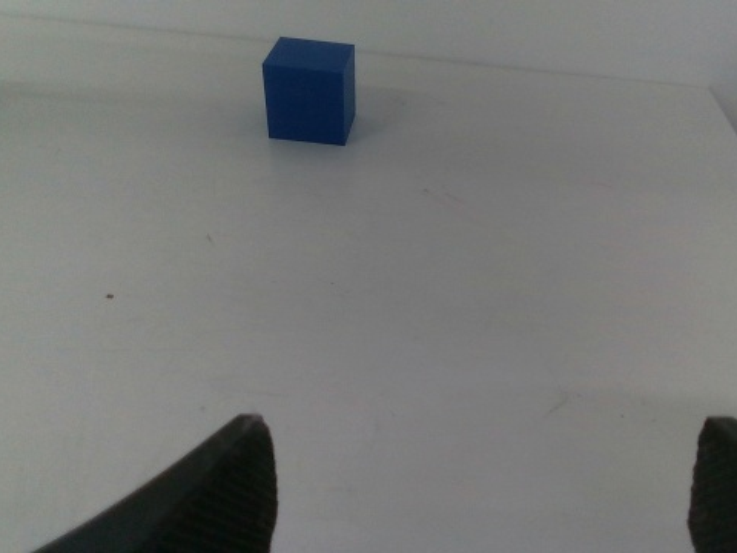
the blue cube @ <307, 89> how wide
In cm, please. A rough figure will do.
Approx. 6 centimeters.
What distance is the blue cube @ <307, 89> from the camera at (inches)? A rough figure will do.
Approx. 18 inches.
